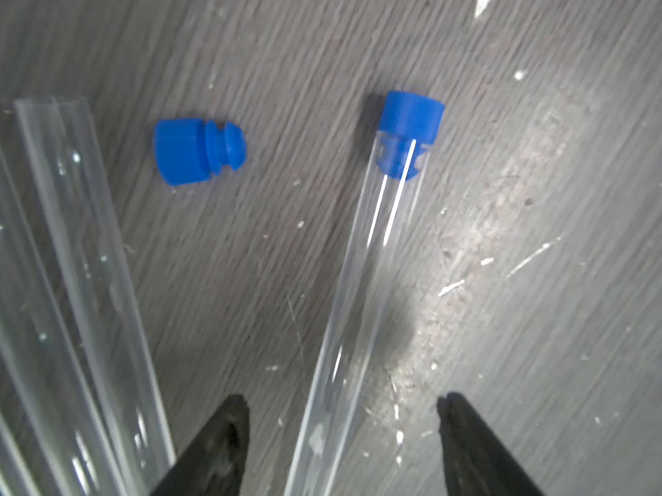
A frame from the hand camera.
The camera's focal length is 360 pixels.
Q1. Compute the x-y correction (end-effector frame, no approach) needed to point the gripper at the loose stopper at (197, 151). Answer in a sentence.
A1. For the TCP to aim directly at the loose stopper at (197, 151), the required in-plane correction is 3 cm to the left and 6 cm up.

Q2. Do I correct left or right to get aligned with the blue stopper at (409, 123)? Answer in a sentence.
A2. Measured against the claw, the blue stopper at (409, 123) lies right.

Q3. How far should I advance the hand so its fingertips are level with the blue stopper at (409, 123)? Answer in a sentence.
A3. The along-axis distance from the fingertips to the blue stopper at (409, 123) works out to 3 cm.

